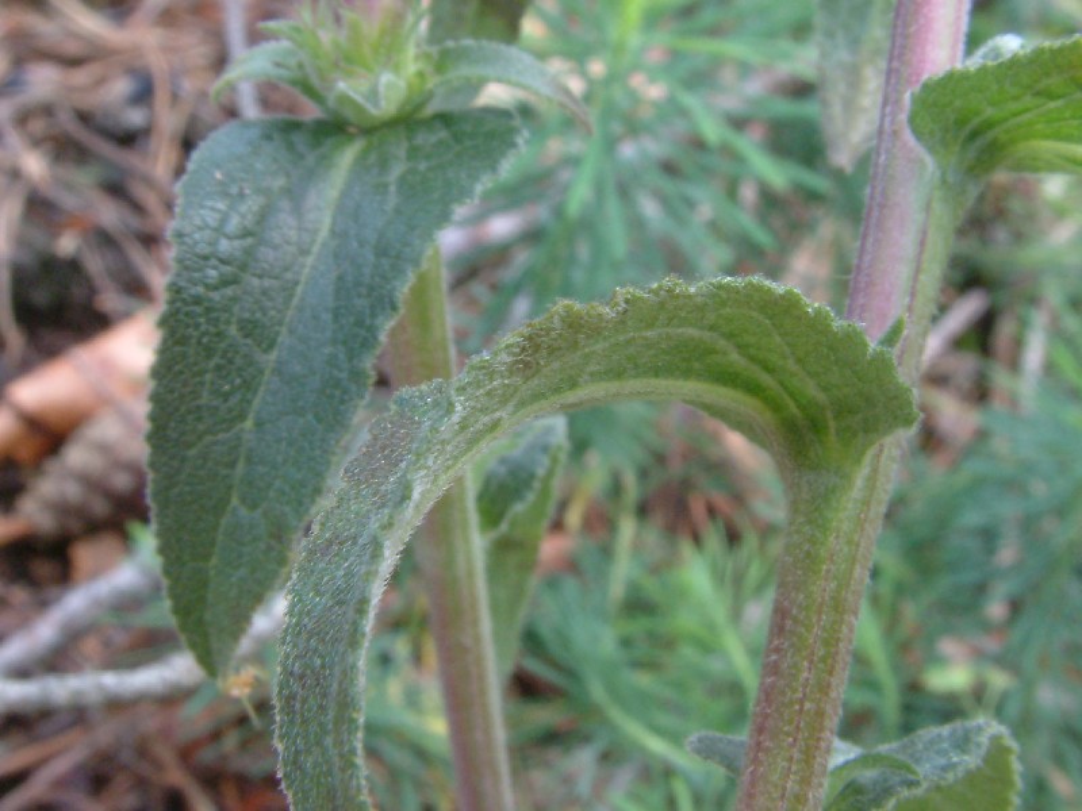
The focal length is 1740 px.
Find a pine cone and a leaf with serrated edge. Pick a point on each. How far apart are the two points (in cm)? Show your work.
Pine cone: pixel (91, 476), depth ≈ 34.9 cm
Leaf with serrated edge: pixel (284, 334), depth ≈ 18.4 cm
Gap in the image plane ≈ 6.7 cm
Depth gap = 34.9 - 18.4 = 16.5 cm
Total distance = sqrt(gap in the image plane^2 + depth gap^2) = sqrt(6.7^2 + 16.5^2) = 17.8 cm
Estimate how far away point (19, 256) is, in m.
0.378
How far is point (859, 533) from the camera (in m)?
0.178
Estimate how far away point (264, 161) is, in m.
0.192
